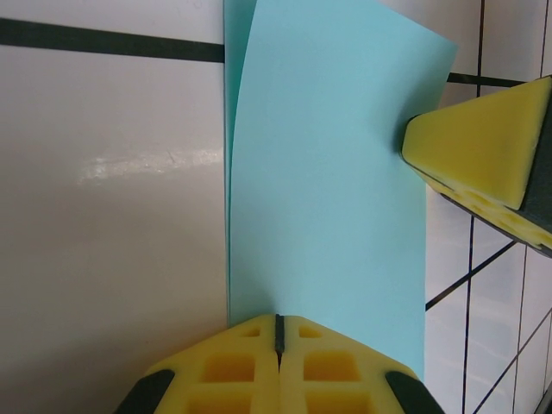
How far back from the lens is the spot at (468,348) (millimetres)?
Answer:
196 millimetres.
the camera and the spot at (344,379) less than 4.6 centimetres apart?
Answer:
No.
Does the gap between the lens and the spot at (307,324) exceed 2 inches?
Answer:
Yes.
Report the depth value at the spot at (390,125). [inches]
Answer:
4.7 inches.
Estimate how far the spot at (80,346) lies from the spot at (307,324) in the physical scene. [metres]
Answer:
0.049 metres.
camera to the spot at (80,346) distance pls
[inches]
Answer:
2.5 inches.
